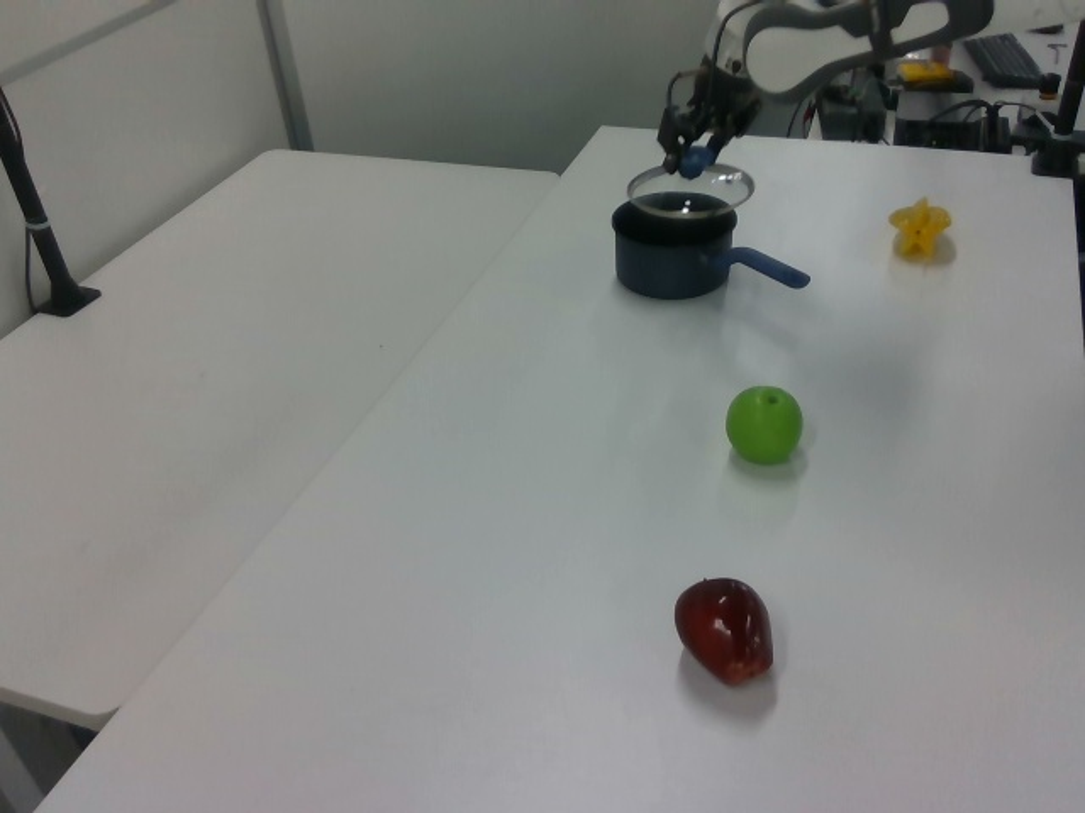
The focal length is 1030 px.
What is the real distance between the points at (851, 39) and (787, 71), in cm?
7.2
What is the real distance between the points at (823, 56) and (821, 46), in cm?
1.0
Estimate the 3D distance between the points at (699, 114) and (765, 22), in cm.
22.0
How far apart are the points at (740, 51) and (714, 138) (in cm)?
18.9
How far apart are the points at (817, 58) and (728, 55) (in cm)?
17.8
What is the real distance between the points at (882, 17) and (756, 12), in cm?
19.3
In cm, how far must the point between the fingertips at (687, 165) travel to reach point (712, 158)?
3.5
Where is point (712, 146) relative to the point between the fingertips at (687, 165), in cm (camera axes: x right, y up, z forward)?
3.3, 2.3, -0.7
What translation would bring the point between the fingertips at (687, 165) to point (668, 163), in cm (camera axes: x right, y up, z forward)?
-2.9, -0.6, -3.6
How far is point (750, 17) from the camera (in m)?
1.157
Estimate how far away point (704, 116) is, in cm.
128.7
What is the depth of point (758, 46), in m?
1.068
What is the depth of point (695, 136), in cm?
130.4
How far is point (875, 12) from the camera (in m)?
0.990
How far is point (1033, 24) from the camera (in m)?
0.956
